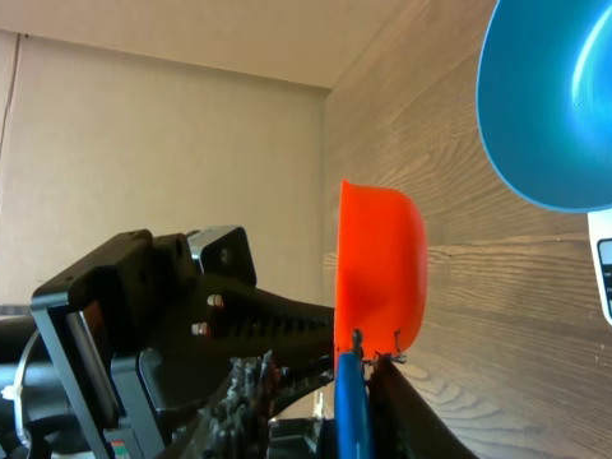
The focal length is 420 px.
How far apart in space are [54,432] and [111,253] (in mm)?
65

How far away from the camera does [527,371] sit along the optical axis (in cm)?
35.9

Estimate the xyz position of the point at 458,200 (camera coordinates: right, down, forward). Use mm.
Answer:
(175, -33, 467)

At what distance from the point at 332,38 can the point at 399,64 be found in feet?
0.559

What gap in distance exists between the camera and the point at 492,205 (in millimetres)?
410

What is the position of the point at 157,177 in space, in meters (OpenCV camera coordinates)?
(-0.300, -0.105, 0.852)

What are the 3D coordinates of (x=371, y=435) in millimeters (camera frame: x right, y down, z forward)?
(12, 37, 73)

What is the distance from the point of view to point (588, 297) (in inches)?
11.98

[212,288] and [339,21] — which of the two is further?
[339,21]

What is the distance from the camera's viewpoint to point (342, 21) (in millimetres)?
679

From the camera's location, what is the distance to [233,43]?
29.94 inches

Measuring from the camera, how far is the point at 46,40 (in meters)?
0.798

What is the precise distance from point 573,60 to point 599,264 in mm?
141

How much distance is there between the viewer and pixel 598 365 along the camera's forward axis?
0.294 metres

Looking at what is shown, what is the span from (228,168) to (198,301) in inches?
30.01

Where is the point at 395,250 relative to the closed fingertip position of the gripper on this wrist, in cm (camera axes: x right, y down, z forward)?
(2.5, -2.7, 4.1)

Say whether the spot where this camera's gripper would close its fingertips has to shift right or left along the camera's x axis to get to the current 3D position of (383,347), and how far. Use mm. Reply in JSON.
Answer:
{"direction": "right", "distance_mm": 21}

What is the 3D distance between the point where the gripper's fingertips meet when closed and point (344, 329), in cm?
3.4

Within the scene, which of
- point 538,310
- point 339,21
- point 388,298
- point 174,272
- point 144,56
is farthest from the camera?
point 144,56

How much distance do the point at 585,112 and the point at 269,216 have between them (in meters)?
0.719

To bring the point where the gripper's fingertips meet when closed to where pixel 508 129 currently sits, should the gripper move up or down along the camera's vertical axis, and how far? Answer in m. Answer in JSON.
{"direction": "up", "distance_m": 0.102}

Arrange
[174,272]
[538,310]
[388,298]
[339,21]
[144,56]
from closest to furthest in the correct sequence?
[388,298] → [174,272] → [538,310] → [339,21] → [144,56]

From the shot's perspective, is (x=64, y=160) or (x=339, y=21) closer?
(x=339, y=21)

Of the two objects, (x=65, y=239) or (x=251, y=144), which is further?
(x=251, y=144)

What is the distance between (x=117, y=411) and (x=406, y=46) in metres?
0.609

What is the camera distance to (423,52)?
0.554 metres

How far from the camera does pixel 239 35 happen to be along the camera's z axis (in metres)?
0.732
